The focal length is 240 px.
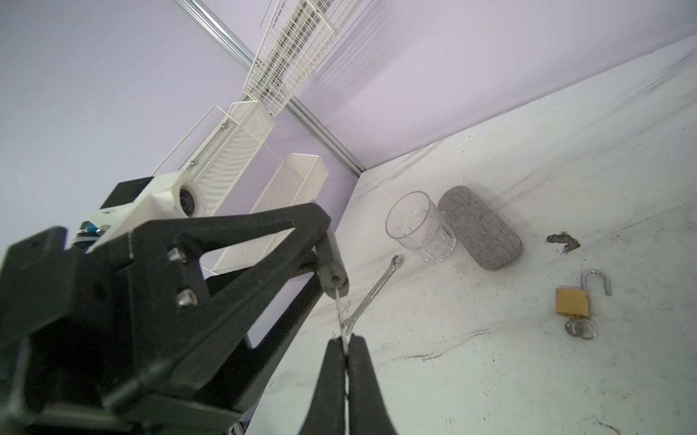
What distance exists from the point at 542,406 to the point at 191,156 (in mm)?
691

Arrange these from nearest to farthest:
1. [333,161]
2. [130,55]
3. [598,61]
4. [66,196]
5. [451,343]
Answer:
1. [451,343]
2. [598,61]
3. [66,196]
4. [130,55]
5. [333,161]

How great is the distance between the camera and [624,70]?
13.52 inches

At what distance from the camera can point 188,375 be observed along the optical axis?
72mm

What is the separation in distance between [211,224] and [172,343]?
0.166 feet

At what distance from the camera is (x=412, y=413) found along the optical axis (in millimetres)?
304

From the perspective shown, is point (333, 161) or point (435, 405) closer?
point (435, 405)

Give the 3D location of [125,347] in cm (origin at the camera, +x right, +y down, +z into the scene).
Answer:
(-6.1, 3.6, 6.8)

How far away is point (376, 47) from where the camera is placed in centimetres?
51.7

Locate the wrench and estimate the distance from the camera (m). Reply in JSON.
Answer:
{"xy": [373, 294], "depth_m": 0.466}

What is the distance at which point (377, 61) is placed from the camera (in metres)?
0.539

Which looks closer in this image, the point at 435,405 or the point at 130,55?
the point at 435,405

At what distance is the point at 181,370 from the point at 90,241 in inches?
4.70

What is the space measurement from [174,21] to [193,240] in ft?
2.407

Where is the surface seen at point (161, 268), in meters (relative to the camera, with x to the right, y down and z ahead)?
(-0.066, 0.020, 0.089)

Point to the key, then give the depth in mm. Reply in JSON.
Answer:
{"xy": [574, 328], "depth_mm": 235}

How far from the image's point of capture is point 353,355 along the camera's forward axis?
0.265ft

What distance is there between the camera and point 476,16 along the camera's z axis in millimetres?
404

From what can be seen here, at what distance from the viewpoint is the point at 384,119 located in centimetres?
65.1
